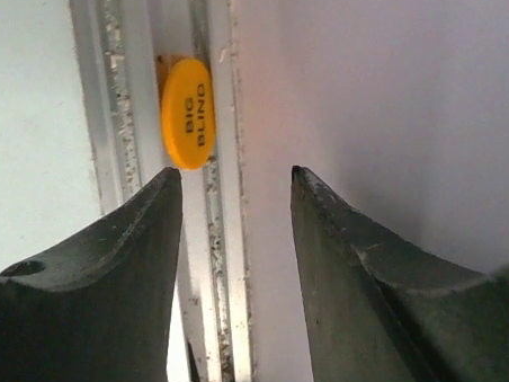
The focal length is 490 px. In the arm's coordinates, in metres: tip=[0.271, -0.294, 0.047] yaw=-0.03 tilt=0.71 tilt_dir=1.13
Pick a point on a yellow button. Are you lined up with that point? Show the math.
Yellow button: pixel (188, 121)
Going straight down, the gripper lands at: (189, 128)
Offset right in the image ≈ 0.000 m
Offset up in the image ≈ 0.002 m
Image right, in the arm's axes = (cos(yaw), sin(yaw)) = (cos(-0.03), sin(-0.03)) = (1.000, -0.030)
Image up, in the arm's axes = (-sin(yaw), cos(yaw)) = (0.030, 1.000)
Move = offset right * image right + offset up * image up = 0.000 * (1.000, -0.030) + 0.002 * (0.030, 1.000) = (0.000, 0.002) m
Goal = tip + move = (0.271, -0.294) + (0.000, 0.002) = (0.271, -0.292) m
Distance to move = sqrt(0.000^2 + 0.002^2) = 0.002 m
Lined up (within 0.02 m)? 0.002 < 0.02, so yes
